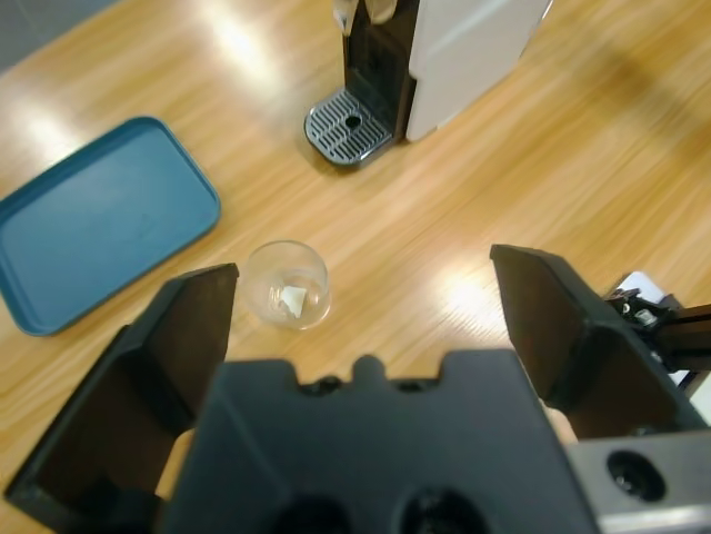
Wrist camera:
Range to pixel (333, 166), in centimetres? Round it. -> It's 38 cm away.
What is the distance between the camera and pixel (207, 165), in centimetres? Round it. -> Around 38 cm.
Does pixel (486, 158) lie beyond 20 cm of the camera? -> Yes
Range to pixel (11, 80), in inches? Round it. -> I'd estimate 15 in.
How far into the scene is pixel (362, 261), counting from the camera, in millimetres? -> Estimated at 359 mm.
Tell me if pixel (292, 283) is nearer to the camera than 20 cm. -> No
